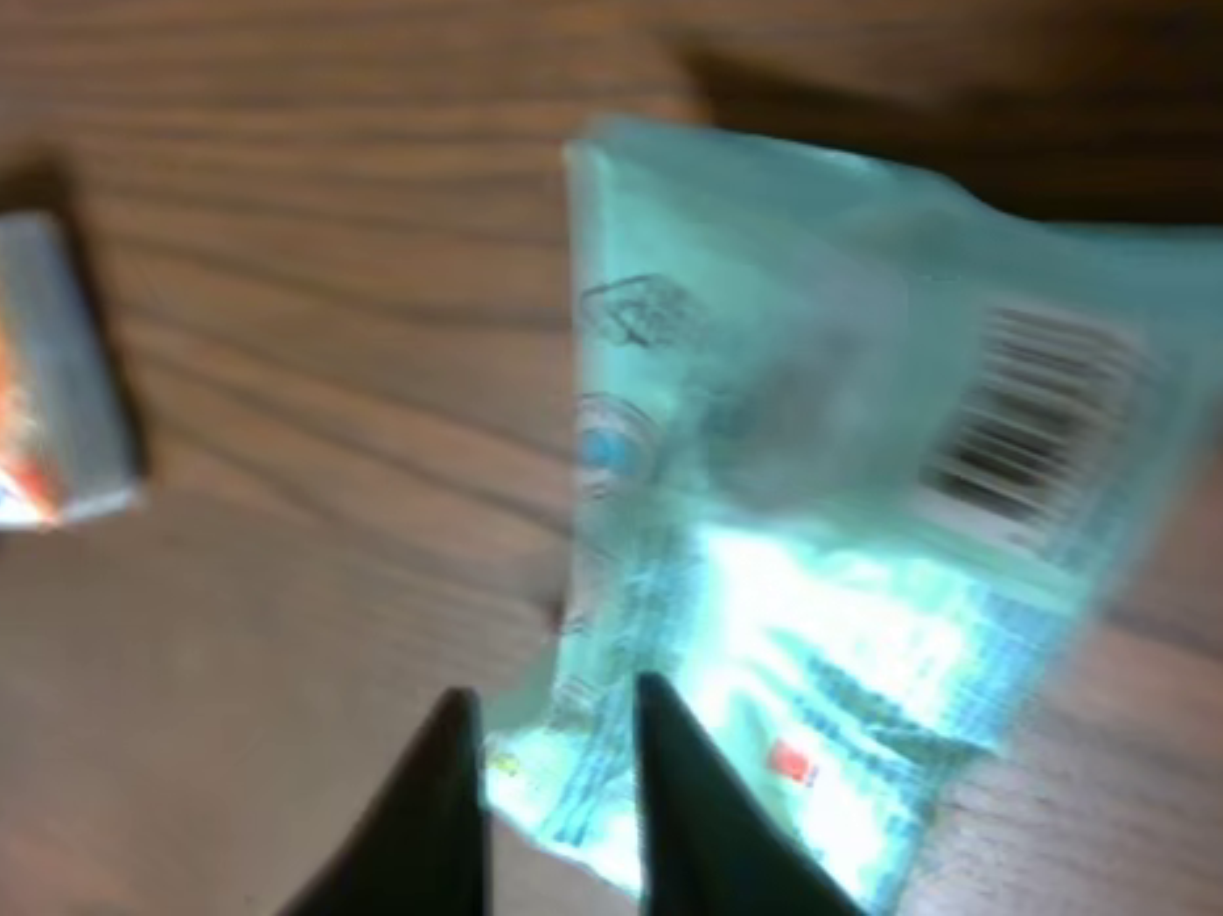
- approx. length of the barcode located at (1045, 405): 3 centimeters
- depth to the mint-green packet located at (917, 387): 10 centimeters
